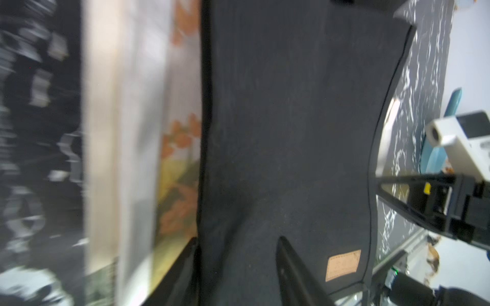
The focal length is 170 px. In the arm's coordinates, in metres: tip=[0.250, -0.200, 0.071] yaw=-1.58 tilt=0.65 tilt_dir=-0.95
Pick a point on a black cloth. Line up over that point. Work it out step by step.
Black cloth: at (291, 132)
Spot straight below the gripper: (205, 207)
Gap right in the image ≈ 0.054 m
Gap up in the image ≈ 0.058 m
Image right, in the arm's axes = (cos(yaw), sin(yaw)) = (cos(-1.58), sin(-1.58)) = (-0.009, -1.000)
Image up, in the arm's axes = (-sin(yaw), cos(yaw)) = (1.000, -0.009)
Move = gap right · image right + gap up · image up = 0.054 · (-0.009, -1.000) + 0.058 · (1.000, -0.009) = (0.058, -0.055) m
Goal = tip + move = (0.250, -0.200) + (0.058, -0.055) = (0.308, -0.255) m
Length of the move = √(0.058² + (-0.055)²) = 0.080 m
Lined up already (within 0.02 m)? 0.080 ≥ 0.02, so no
